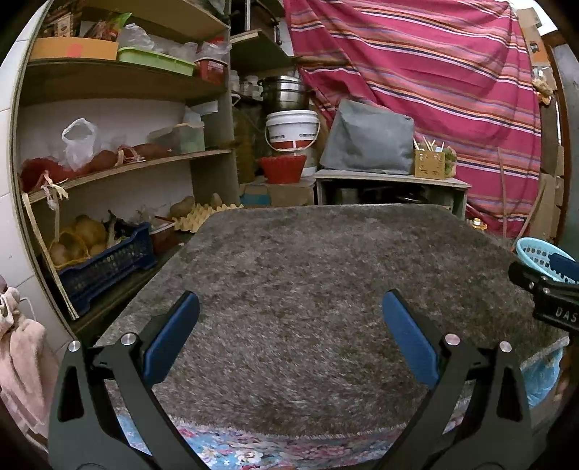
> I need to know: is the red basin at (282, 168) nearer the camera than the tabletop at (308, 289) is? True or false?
false
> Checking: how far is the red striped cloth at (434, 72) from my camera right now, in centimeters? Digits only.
87.7
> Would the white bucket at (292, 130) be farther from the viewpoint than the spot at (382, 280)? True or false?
true
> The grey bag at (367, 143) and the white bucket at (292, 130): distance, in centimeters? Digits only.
39.7
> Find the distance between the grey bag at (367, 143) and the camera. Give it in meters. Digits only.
0.964
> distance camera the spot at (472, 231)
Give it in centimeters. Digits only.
41.0
